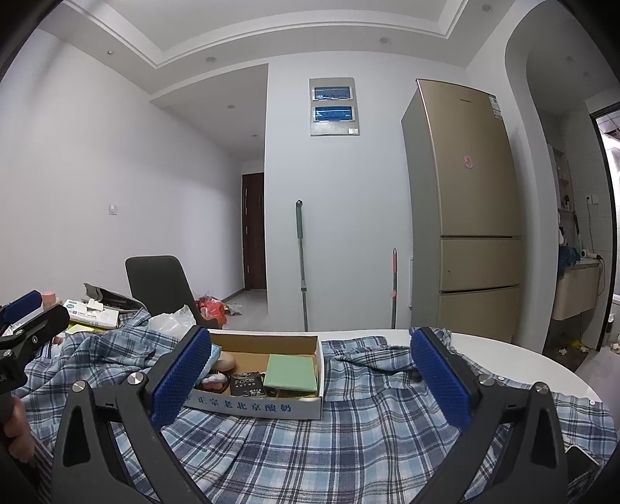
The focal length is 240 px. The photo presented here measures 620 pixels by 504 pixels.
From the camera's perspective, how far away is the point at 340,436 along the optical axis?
0.22 meters

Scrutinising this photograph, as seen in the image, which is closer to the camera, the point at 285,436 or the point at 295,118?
the point at 285,436

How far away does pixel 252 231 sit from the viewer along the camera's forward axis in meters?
4.24

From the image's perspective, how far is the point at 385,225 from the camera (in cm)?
142.2

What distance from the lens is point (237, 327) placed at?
2520 mm

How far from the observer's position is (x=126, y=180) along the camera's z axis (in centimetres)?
150.8

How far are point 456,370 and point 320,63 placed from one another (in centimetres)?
201.0

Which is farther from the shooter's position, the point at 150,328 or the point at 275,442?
the point at 150,328

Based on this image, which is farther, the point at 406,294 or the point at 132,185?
the point at 132,185

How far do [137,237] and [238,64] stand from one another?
1.75 metres

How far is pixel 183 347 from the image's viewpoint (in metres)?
0.08

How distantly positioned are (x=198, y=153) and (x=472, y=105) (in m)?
3.02

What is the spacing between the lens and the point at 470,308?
3.010ft

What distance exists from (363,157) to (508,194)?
918 mm

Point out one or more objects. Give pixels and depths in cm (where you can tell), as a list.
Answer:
- mop handle (301, 264): 148.6 cm
- dark packet (245, 383): 29.7 cm
- white table (522, 356)
- gold refrigerator (472, 193): 87.4 cm

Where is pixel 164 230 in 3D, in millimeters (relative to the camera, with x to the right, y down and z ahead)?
(-1495, -292, 2143)

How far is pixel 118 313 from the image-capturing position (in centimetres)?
47.3

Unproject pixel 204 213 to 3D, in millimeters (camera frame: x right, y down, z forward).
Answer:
(-1406, -614, 2958)
